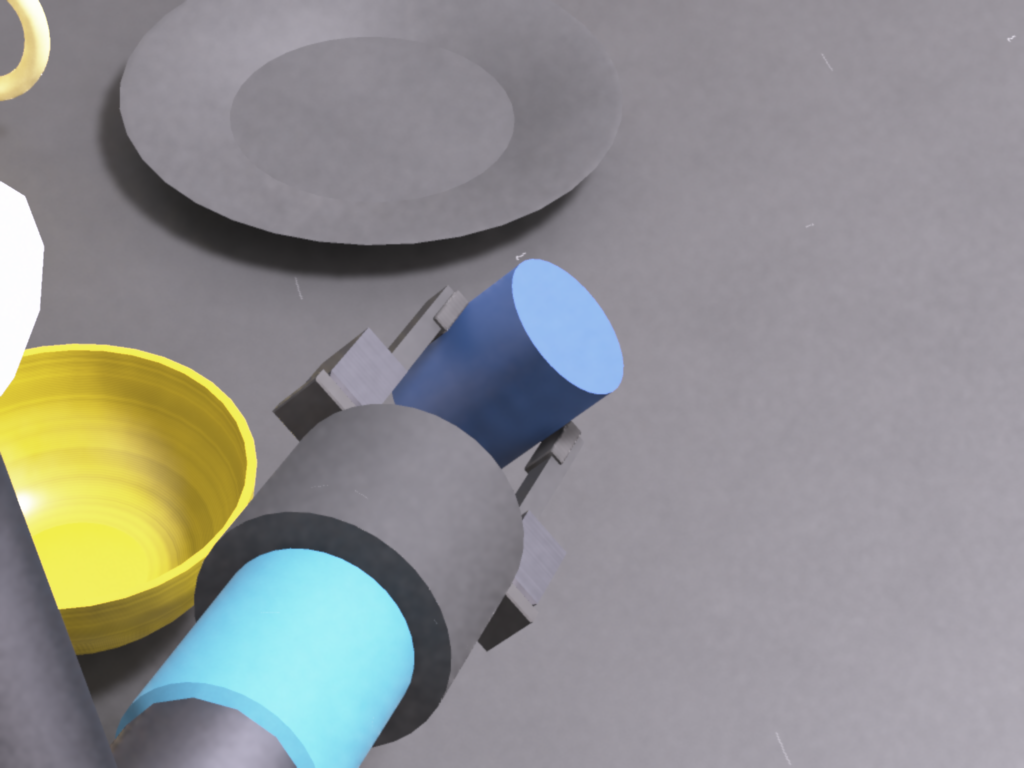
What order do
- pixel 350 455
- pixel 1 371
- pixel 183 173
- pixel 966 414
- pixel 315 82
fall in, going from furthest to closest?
pixel 315 82, pixel 183 173, pixel 966 414, pixel 350 455, pixel 1 371

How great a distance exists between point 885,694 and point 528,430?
0.541 ft

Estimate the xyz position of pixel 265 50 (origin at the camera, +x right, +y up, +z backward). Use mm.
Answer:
(-109, 147, -1042)

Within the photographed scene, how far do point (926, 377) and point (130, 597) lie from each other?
33.4 cm

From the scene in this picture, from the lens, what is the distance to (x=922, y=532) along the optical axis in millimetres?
843

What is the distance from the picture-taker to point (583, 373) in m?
0.71

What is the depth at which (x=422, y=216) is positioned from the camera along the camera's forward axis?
3.112 ft

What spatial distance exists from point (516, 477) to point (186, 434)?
0.12 metres

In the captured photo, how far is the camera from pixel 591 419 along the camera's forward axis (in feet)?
2.89

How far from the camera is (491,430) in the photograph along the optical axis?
0.71m

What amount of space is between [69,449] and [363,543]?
0.907 ft

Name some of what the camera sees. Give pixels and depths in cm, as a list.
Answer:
- plate [371,112]: 101.4 cm

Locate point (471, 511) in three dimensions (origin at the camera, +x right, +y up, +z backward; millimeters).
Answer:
(-10, -33, -611)

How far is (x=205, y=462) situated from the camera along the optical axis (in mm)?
815

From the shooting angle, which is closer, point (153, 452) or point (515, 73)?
point (153, 452)

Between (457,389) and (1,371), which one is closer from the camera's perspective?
(1,371)

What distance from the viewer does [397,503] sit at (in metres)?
0.59

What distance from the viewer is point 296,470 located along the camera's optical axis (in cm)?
60.8
